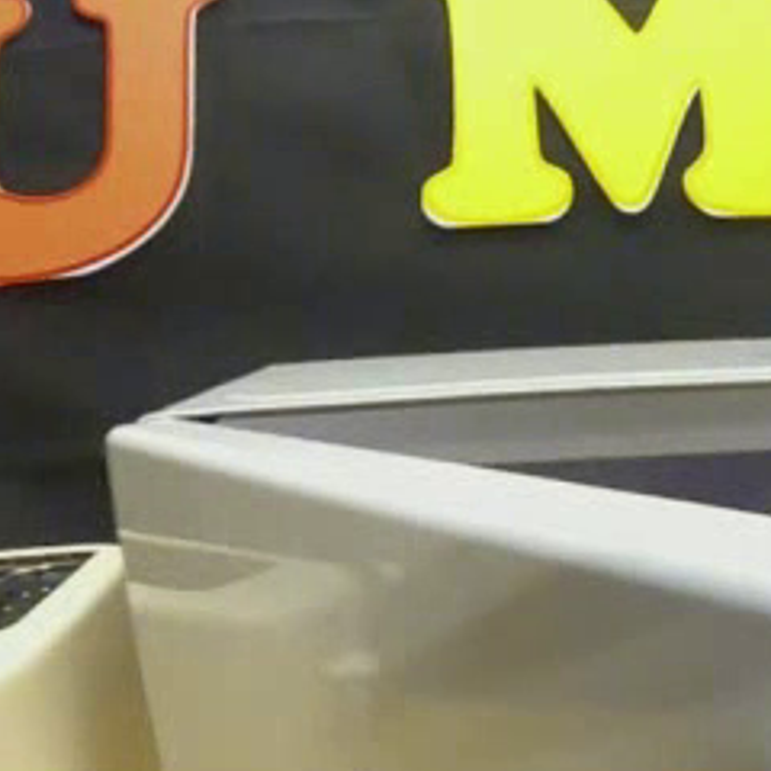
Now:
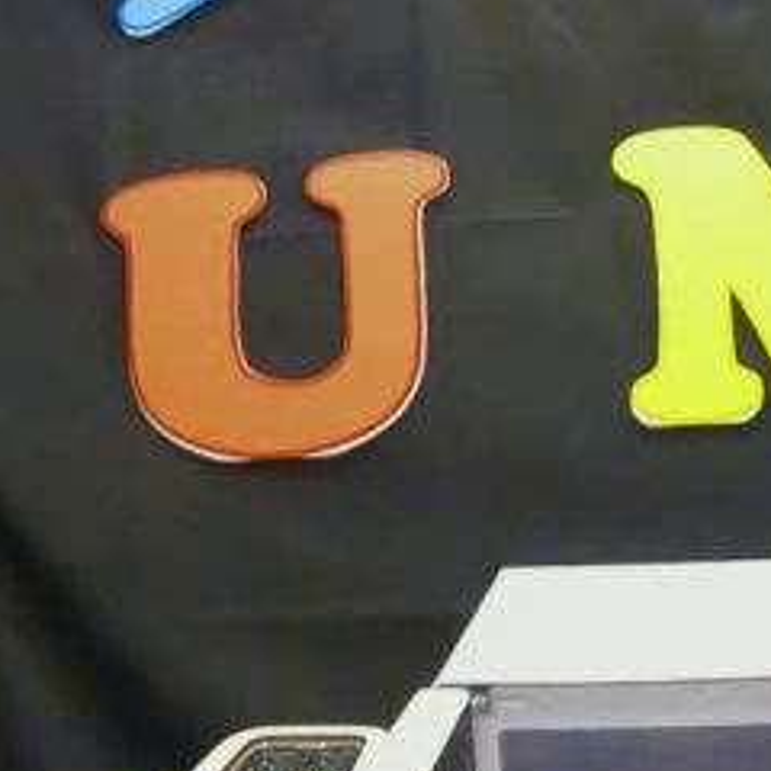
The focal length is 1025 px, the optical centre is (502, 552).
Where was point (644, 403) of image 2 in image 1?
[436, 202]
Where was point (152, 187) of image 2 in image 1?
out of view
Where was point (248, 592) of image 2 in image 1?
out of view
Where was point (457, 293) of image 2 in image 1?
[230, 96]
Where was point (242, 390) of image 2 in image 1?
out of view
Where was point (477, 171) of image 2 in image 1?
out of view
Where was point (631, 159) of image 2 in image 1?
out of view
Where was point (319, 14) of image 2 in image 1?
out of view
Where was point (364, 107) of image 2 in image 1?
out of view
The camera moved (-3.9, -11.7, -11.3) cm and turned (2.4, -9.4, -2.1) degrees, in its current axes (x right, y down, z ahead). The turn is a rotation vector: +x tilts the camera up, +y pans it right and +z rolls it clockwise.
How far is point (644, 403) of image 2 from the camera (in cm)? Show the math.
In image 1: (436, 202)
Lens distortion: too large to triangulate
Depth by eye ≈ 85.6 cm
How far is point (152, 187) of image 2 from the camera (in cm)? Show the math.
In image 1: out of view, so can't triangulate
Depth by eye ≈ 82.6 cm
